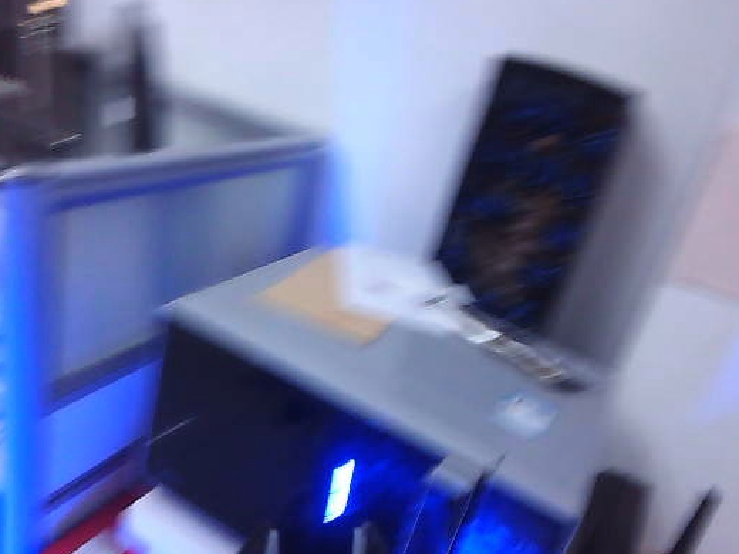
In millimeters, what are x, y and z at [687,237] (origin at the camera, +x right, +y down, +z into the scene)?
(403, -50, 819)

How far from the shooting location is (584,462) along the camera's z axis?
0.61 metres

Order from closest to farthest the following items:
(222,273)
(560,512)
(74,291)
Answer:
1. (560,512)
2. (74,291)
3. (222,273)

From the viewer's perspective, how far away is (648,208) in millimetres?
1008

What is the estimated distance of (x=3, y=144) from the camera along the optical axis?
1.44 meters

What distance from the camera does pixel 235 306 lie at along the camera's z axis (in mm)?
709

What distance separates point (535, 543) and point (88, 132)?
129.3cm

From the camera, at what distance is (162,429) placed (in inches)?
28.45

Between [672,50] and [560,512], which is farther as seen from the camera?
[672,50]

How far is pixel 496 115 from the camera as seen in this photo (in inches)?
39.59

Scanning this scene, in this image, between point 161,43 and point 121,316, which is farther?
point 161,43

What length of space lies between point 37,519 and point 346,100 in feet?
2.68

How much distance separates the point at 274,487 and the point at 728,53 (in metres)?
0.84

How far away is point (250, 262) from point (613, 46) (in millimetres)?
670

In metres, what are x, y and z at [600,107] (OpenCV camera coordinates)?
(0.340, -0.250, 0.951)

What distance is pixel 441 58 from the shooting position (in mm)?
1092

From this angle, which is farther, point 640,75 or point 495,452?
point 640,75

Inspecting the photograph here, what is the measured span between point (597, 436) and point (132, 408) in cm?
64.6

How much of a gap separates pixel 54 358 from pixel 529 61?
0.79 m

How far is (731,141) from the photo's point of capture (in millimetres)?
771

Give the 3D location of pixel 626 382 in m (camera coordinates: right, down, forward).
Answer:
(0.359, 0.148, 0.904)

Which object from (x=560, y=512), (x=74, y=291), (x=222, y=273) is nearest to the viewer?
(x=560, y=512)

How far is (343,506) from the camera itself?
25.09 inches
